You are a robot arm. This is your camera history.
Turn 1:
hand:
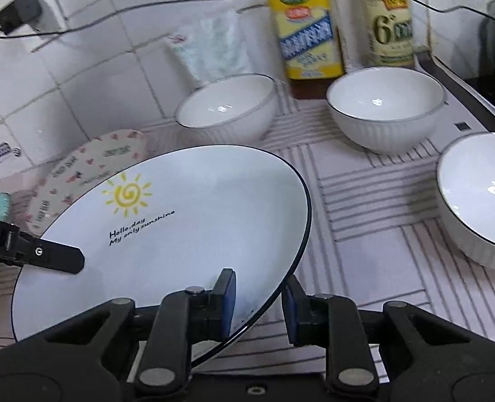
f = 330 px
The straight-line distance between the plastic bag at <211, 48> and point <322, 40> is 6 inches.
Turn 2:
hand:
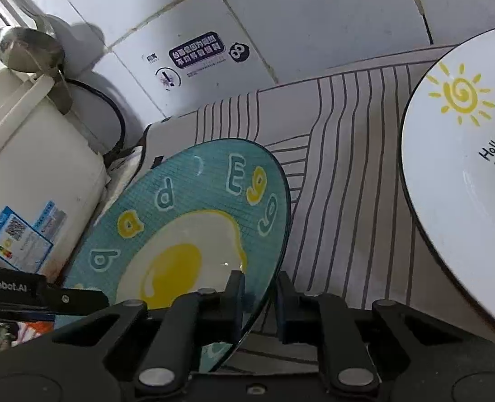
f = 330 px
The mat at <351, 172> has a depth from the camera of 8 inches.
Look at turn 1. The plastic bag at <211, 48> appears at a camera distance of 16 inches.
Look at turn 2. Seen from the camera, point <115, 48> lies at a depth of 12 inches.
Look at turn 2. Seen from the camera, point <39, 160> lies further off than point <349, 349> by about 8 inches.
